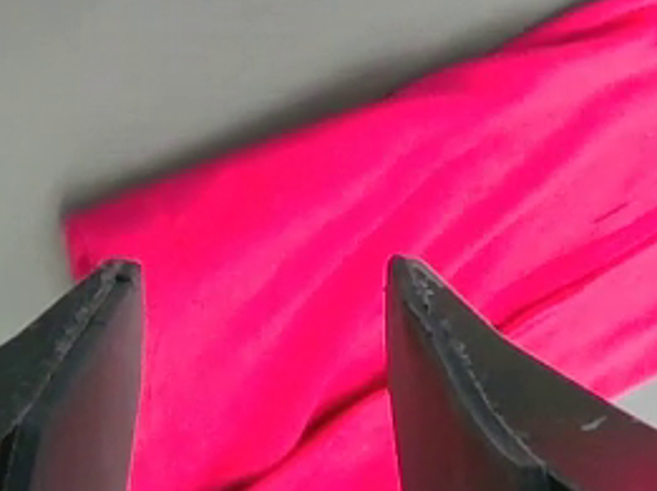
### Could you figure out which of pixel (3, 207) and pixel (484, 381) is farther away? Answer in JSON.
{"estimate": "pixel (3, 207)"}

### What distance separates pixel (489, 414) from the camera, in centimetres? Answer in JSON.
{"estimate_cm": 9.1}

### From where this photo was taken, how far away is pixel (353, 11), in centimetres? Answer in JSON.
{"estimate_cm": 26.2}

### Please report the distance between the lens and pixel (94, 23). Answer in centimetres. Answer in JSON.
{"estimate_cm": 21.8}

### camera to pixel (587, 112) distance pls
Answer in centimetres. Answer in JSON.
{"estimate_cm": 34.3}

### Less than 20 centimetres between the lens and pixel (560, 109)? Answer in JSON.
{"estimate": false}

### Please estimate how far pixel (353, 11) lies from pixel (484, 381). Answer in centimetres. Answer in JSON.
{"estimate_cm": 18.0}

